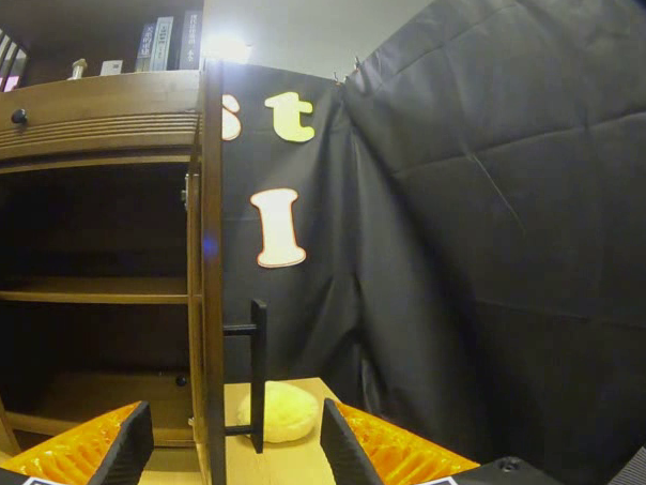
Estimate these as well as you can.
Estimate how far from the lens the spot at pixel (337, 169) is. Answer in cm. From the viewpoint of this photo, the spot at pixel (337, 169) is 137.2 centimetres away.
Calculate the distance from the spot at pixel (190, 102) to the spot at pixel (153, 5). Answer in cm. A string stretched from the spot at pixel (190, 102) to the spot at pixel (153, 5) would measure 49.4 centimetres.
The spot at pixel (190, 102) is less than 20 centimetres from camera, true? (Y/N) N
